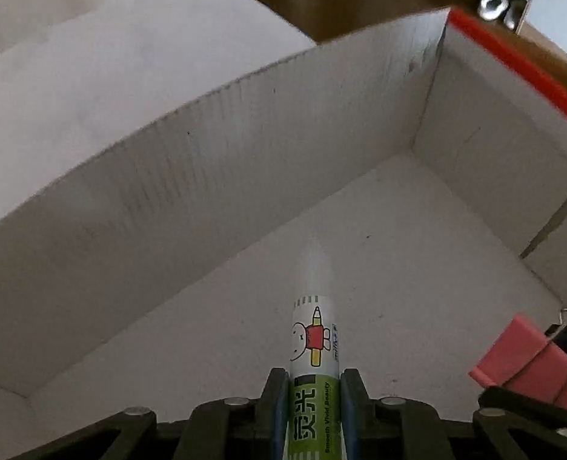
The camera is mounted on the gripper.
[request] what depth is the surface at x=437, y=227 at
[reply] 9.6 in.
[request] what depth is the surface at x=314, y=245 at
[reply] 9.4 in.
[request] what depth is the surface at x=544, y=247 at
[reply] 8.9 in.
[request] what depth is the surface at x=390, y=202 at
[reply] 10.0 in.
